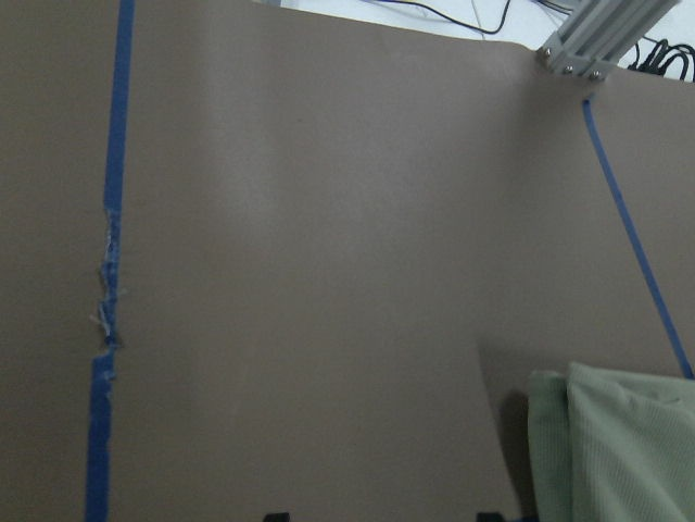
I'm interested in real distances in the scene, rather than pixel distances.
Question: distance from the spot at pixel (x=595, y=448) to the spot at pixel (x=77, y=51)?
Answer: 0.426 m

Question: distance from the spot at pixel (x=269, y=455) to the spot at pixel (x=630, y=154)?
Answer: 0.413 m

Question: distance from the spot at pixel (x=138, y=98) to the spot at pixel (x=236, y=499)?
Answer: 0.255 m

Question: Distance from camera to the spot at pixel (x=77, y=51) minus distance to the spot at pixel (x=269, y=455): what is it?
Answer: 0.069 m

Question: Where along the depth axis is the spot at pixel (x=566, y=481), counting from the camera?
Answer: 0.305 m

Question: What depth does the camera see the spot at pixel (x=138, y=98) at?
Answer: 0.333 m

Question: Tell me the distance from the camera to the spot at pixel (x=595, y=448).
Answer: 0.322 m

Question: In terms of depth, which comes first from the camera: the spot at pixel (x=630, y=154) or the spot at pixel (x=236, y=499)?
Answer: the spot at pixel (x=236, y=499)

